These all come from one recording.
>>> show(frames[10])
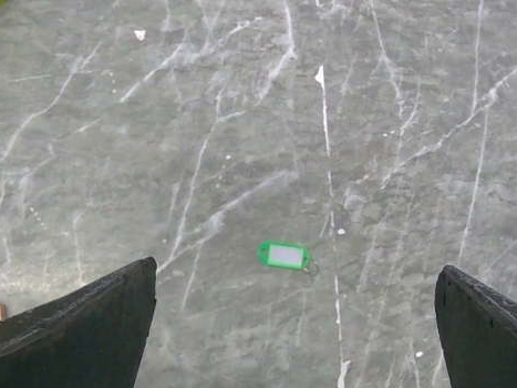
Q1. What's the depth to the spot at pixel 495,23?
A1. Maybe 59.9 centimeters.

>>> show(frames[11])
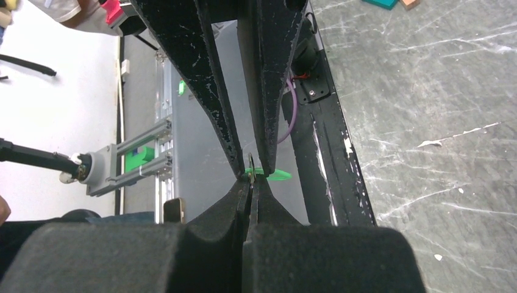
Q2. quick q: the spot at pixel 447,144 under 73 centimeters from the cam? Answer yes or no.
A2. yes

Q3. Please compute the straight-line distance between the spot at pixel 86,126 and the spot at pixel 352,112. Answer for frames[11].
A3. Roughly 245.7 centimeters.

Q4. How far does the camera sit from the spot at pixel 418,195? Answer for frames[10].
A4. 49.4 centimeters or so.

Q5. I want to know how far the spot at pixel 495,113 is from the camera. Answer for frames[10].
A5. Approximately 55.9 centimeters.

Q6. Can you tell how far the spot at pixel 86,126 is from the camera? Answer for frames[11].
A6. Looks like 227.8 centimeters.

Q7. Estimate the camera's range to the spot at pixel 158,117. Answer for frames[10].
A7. The spot at pixel 158,117 sits about 43.8 centimeters away.

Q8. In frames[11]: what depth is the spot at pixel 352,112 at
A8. About 52.2 centimeters from the camera.

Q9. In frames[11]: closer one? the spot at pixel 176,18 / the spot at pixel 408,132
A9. The spot at pixel 176,18 is nearer the lens.

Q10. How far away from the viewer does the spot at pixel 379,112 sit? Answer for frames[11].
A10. About 49.4 centimeters from the camera.

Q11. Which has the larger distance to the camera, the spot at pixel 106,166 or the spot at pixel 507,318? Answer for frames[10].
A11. I think the spot at pixel 106,166.

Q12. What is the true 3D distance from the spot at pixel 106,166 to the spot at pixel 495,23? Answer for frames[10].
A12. I get 51.1 centimeters.

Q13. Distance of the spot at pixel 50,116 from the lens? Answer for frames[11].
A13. Depth: 206.7 centimeters.

